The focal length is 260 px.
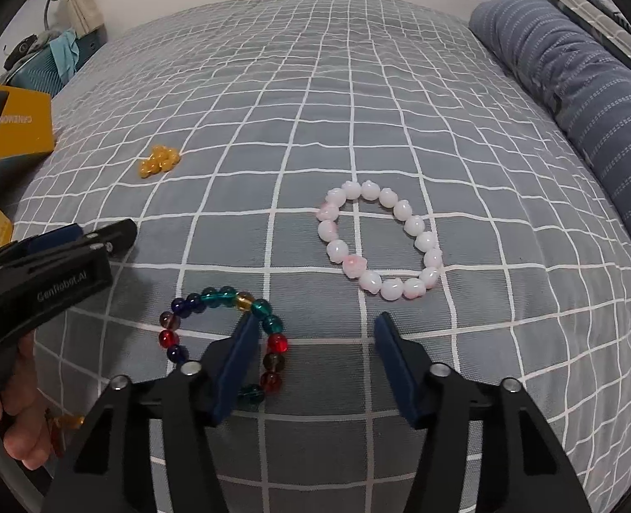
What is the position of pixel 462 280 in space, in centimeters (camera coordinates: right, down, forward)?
(8.6, 1.4, 13.3)

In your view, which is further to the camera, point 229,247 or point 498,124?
point 498,124

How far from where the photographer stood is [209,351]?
3.21 inches

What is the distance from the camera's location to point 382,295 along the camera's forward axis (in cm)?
12.9

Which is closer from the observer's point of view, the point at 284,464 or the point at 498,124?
the point at 284,464

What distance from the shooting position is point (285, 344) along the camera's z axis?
0.11 meters

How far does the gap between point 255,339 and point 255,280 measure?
37 mm

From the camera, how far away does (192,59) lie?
346 millimetres

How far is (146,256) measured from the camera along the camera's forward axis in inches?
5.37

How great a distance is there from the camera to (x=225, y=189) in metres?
0.16

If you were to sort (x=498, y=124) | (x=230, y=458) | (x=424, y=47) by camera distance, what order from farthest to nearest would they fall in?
(x=424, y=47) > (x=498, y=124) > (x=230, y=458)

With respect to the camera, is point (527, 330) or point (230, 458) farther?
point (527, 330)

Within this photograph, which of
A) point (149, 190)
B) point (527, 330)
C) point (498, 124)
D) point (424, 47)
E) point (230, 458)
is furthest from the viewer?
point (424, 47)

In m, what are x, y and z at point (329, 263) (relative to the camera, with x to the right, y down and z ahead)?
(0.008, 0.004, 0.138)

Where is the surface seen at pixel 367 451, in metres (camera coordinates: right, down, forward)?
(0.024, 0.091, 0.094)

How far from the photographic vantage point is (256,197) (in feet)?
0.52

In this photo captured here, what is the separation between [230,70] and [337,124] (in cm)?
23.3

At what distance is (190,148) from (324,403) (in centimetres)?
21.5

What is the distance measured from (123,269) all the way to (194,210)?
6.2 centimetres

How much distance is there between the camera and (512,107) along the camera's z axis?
0.28 metres

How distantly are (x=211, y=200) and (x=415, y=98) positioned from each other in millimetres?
260

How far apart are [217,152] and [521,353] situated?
0.26m

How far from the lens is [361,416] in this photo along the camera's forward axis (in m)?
0.10
